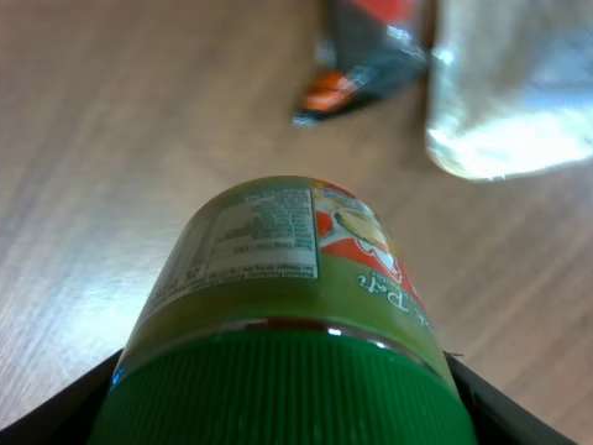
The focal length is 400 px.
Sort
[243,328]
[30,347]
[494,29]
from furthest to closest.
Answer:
[30,347] > [494,29] > [243,328]

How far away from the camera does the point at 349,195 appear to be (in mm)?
104

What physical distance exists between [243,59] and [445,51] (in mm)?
104

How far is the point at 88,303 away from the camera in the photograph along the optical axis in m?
0.253

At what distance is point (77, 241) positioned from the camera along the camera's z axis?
0.241m

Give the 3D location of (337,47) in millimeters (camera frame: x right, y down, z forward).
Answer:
(21, -88, 201)

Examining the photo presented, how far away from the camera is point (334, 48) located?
8.00 inches

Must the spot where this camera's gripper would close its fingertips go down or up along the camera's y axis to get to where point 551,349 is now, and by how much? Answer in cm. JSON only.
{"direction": "down", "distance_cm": 4.4}

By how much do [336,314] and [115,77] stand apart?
8.08 inches

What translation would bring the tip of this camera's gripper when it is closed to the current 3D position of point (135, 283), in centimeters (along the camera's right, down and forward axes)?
(-9.8, 0.4, 15.3)

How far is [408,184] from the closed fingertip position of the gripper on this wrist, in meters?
0.157

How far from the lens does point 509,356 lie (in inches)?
9.96

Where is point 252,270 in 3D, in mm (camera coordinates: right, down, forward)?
(-8, 9, 73)

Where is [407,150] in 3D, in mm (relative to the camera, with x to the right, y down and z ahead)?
(60, -39, 221)

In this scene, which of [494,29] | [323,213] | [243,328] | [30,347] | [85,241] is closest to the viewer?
[243,328]

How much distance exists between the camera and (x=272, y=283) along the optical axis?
70 mm

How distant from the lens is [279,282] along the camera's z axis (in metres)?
0.070

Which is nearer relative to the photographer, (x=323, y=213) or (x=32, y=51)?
(x=323, y=213)

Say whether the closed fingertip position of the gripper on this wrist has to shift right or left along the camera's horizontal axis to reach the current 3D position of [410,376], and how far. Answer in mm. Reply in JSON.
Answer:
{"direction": "right", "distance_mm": 21}

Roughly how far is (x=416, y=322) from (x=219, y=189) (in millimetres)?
171

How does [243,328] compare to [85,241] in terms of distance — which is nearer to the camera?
[243,328]

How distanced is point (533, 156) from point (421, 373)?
18.7 cm

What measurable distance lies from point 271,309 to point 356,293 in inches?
0.62

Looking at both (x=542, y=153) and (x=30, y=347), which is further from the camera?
(x=30, y=347)

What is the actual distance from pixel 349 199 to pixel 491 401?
53 millimetres

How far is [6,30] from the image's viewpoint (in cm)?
21.0

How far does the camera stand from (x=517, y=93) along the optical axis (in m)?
0.205
